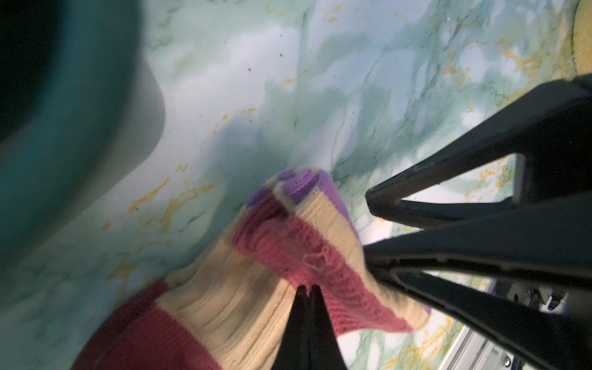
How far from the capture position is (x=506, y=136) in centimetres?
7.0

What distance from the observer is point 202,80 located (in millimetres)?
95

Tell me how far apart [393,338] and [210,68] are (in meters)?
0.20

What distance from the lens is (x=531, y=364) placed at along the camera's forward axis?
2.59 inches

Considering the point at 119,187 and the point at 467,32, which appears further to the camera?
the point at 467,32

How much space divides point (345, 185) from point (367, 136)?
3.1 cm

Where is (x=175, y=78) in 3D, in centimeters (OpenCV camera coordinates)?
(-5.0, -4.2, 9.1)

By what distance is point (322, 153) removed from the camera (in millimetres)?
121

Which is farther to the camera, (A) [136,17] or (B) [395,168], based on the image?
(B) [395,168]

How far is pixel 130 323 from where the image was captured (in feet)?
0.30

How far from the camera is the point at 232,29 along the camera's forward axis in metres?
0.10

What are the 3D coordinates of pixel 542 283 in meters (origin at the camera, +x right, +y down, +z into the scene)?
(0.057, 0.021, 0.049)

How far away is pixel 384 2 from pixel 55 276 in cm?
19.7

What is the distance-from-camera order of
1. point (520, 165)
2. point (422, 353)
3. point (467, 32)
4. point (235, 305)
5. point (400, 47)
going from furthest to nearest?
point (422, 353), point (467, 32), point (400, 47), point (235, 305), point (520, 165)

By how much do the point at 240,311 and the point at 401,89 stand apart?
0.487 ft

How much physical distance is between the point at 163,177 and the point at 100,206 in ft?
0.08

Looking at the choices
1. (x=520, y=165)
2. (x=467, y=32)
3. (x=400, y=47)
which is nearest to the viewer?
(x=520, y=165)

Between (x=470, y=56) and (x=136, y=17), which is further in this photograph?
(x=470, y=56)

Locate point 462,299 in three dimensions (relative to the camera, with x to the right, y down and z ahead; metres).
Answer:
(0.057, 0.036, 0.075)

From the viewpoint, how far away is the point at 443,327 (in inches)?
7.09

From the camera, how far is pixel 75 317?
0.09 metres

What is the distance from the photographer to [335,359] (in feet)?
0.20

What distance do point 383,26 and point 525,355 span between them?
0.492 feet
